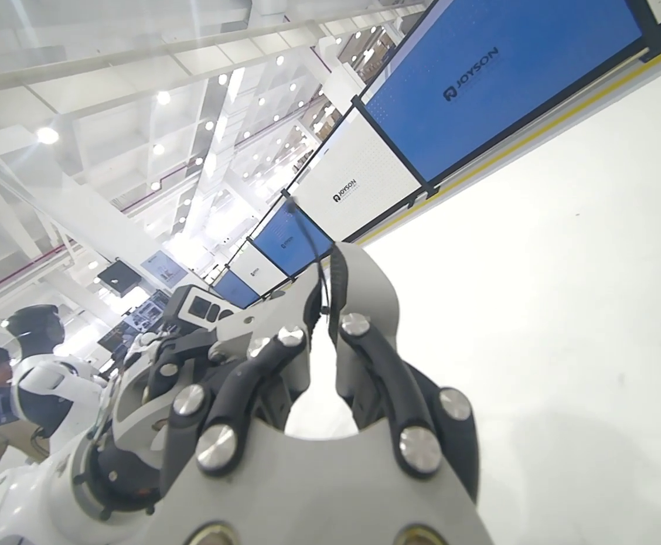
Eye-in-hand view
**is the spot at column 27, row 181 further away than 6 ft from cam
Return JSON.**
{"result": true}

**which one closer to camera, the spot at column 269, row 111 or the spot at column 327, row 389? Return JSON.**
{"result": "spot at column 327, row 389"}

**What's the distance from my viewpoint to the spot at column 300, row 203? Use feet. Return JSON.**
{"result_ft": 10.0}

